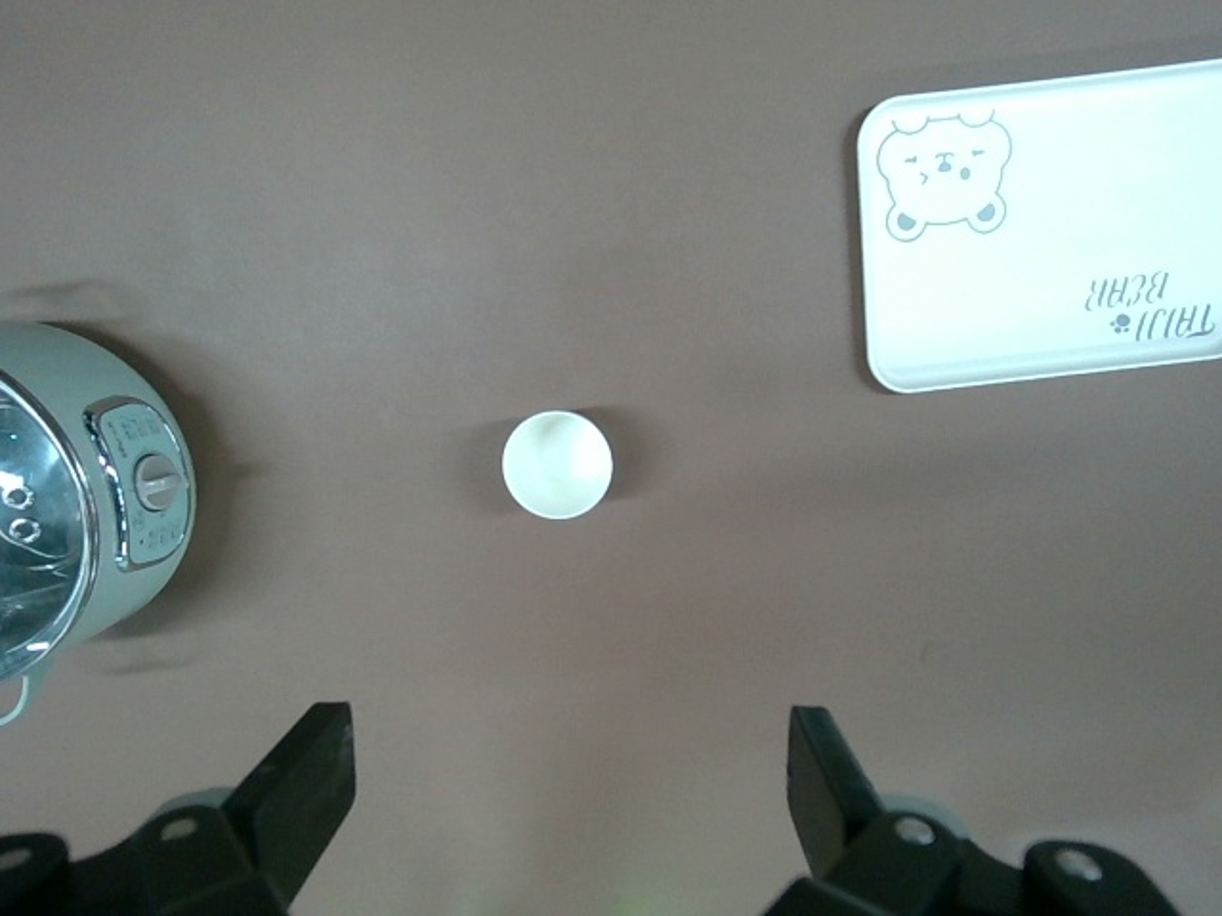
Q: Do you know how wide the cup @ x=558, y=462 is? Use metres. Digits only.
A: 0.077
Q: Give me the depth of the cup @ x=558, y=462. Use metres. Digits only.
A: 0.560
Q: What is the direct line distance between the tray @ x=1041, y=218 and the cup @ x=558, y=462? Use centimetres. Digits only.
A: 41.9
